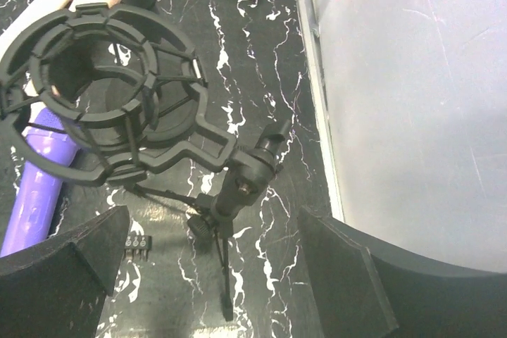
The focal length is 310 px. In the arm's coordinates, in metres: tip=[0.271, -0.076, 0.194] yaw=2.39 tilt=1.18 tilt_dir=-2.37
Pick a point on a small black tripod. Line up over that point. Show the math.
Small black tripod: at (253, 165)
Spot straight below the gripper: (195, 241)
Offset right in the picture ≈ 0.015 m
Offset up in the picture ≈ 0.016 m
Picture right, in the arm's axes = (cos(yaw), sin(yaw)) = (cos(2.39), sin(2.39)) = (-0.731, 0.683)
Picture up, in the arm's axes = (-sin(yaw), cos(yaw)) = (-0.683, -0.731)
Move = offset right × picture right + offset up × picture up = 0.015 × (-0.731, 0.683) + 0.016 × (-0.683, -0.731) = (-0.022, -0.001) m
New position = tip + move = (0.271, -0.076) + (-0.022, -0.001) = (0.249, -0.077) m
Length of the move = √((-0.022)² + (-0.001)²) = 0.022 m
Already lined up (within 0.02 m)? 0.022 ≥ 0.02, so no
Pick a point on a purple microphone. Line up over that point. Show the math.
Purple microphone: at (33, 211)
Spot straight below the gripper: (195, 241)
Offset right in the picture ≈ -0.150 m
Offset up in the picture ≈ 0.024 m
Picture right, in the arm's axes = (cos(yaw), sin(yaw)) = (cos(2.39), sin(2.39)) = (-0.731, 0.683)
Picture up, in the arm's axes = (-sin(yaw), cos(yaw)) = (-0.683, -0.731)
Move = offset right × picture right + offset up × picture up = -0.150 × (-0.731, 0.683) + 0.024 × (-0.683, -0.731) = (0.093, -0.120) m
New position = tip + move = (0.271, -0.076) + (0.093, -0.120) = (0.364, -0.196) m
Length of the move = √(0.093² + (-0.120)²) = 0.152 m
Already lined up (within 0.02 m)? 0.152 ≥ 0.02, so no
